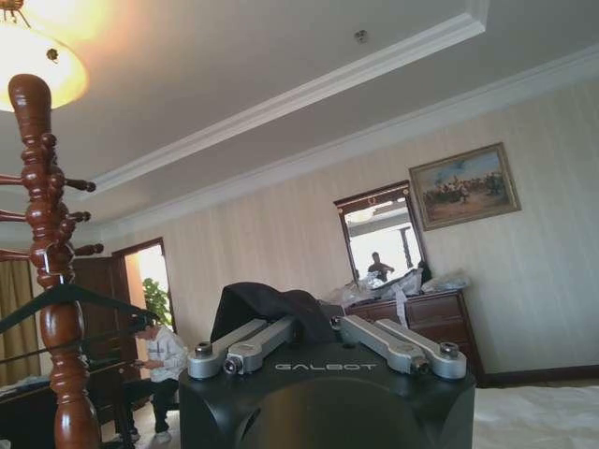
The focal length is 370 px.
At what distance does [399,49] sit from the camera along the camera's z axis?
2533mm

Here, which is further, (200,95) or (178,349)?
(178,349)

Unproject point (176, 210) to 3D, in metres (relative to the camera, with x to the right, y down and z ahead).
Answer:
(-1.511, -0.204, 4.660)

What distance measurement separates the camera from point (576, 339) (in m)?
2.86

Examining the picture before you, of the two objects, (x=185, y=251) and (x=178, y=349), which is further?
(x=185, y=251)

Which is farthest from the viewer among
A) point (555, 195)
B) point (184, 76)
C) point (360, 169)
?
point (360, 169)

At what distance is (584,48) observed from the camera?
2.88m

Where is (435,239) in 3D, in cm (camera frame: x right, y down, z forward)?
(128.2, 11.9, 334.0)

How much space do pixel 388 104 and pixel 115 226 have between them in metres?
4.01

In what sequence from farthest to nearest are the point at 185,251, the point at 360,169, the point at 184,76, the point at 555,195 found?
the point at 185,251 → the point at 360,169 → the point at 555,195 → the point at 184,76

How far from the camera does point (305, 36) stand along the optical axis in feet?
7.36

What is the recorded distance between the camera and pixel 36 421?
2676mm

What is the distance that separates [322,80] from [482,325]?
7.993 feet

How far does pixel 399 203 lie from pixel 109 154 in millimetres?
2691

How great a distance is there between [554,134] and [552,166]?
266mm

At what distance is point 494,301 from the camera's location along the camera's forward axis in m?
3.11

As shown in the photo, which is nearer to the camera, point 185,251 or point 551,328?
point 551,328

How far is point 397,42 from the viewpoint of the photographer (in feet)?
8.23

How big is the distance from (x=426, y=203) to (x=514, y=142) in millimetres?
878

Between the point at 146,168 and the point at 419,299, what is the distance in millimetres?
2738

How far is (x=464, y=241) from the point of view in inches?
127.42

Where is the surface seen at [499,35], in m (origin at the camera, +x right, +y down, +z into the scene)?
(1.370, -1.290, 2.437)

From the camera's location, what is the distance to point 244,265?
4.18 m
